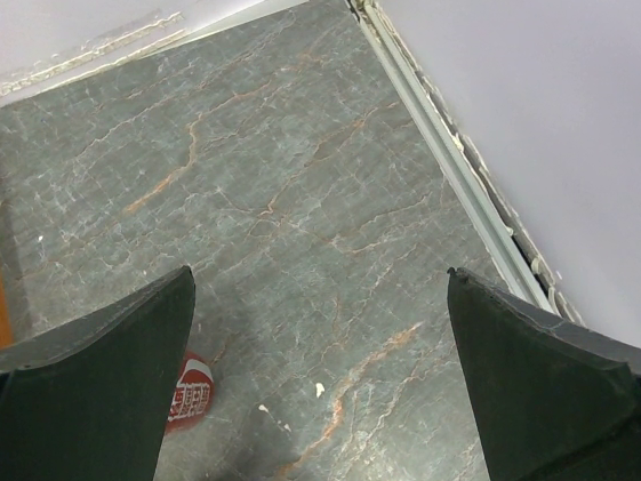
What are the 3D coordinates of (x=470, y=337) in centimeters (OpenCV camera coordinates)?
(4.2, 2.8, 12.6)

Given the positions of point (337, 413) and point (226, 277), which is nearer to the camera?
point (337, 413)

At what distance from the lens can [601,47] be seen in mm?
264

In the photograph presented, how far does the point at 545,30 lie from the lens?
0.298 meters

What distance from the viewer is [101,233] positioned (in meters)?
0.408

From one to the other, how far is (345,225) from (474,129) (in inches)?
7.03

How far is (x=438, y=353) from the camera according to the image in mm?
368

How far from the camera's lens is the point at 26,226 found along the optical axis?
0.412 m

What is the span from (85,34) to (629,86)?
0.471 meters

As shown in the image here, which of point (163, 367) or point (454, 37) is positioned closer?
point (163, 367)

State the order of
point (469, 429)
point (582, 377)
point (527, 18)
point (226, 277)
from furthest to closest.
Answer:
point (226, 277)
point (469, 429)
point (527, 18)
point (582, 377)

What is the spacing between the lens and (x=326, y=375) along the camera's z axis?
1.199 ft

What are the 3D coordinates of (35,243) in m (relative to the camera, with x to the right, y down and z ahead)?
(-0.261, 0.003, 0.407)

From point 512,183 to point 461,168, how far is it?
0.058 meters

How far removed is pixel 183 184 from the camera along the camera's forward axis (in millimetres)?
422

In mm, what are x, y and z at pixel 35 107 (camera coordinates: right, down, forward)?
(-292, -136, 453)

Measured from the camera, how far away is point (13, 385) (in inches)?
2.54

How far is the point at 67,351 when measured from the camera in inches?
3.23

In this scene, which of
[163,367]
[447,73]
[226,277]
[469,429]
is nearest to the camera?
[163,367]

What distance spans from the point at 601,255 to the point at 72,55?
20.82 inches

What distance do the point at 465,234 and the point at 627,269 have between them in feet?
0.410

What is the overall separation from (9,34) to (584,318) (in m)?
0.600
